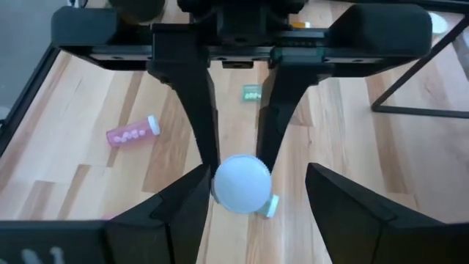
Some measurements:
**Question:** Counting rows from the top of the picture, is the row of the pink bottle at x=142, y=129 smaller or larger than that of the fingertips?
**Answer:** Smaller.

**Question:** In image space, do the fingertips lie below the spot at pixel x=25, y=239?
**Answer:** No.

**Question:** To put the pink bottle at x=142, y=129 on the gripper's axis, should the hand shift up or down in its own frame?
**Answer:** Down.

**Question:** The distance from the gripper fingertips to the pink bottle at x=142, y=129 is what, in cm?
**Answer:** 24.1 cm.

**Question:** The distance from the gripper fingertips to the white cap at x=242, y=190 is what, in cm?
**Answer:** 1.4 cm.

